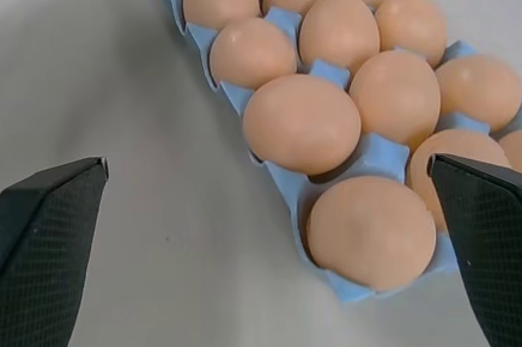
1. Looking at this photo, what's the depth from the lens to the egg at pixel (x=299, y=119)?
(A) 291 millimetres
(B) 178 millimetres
(B) 178 millimetres
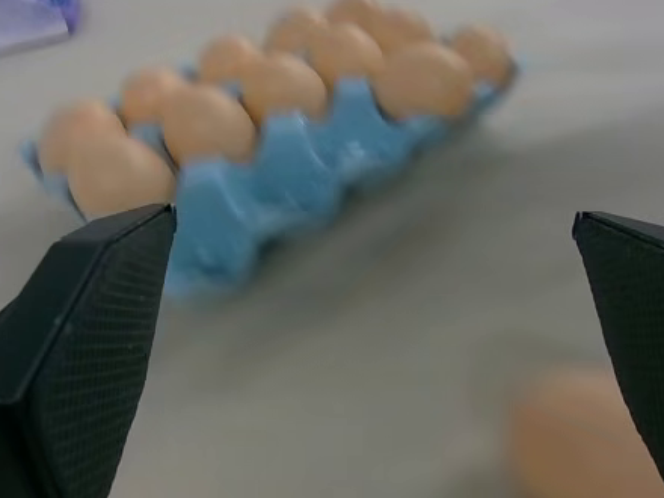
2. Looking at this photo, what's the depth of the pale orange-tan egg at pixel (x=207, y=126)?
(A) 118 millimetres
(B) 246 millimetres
(B) 246 millimetres
